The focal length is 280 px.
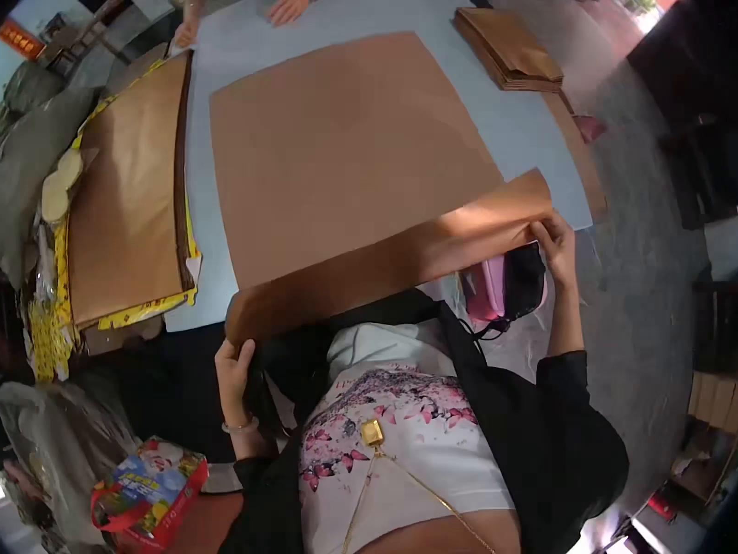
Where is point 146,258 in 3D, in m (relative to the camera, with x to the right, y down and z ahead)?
(-0.450, -0.041, 0.445)

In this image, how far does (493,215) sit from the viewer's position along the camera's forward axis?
0.959ft

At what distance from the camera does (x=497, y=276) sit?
787mm

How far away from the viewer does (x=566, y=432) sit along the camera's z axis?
35.0cm

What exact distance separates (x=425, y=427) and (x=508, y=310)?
2.185 feet

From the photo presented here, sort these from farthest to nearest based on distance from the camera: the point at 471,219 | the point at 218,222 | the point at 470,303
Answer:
1. the point at 470,303
2. the point at 218,222
3. the point at 471,219

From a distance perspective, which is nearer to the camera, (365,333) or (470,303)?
(365,333)

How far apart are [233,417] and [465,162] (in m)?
0.571

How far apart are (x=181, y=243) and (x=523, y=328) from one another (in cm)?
112.0

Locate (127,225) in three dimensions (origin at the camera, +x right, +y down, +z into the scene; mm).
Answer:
(-536, -120, 453)

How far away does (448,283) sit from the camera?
0.978 m

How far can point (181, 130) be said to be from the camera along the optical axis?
46.2 centimetres

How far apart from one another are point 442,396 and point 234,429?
0.345m

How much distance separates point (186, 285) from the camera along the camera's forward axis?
44.3 centimetres

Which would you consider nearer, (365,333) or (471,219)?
(471,219)

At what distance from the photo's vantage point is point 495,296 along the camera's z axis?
786mm

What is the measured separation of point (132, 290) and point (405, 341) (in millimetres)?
573

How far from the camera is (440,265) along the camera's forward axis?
374 millimetres

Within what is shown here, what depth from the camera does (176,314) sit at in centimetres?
44.8

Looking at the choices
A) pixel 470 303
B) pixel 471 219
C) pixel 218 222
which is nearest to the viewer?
pixel 471 219

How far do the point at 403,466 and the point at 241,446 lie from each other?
0.323 metres

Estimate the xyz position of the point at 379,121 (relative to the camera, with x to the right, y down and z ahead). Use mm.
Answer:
(22, -273, 445)
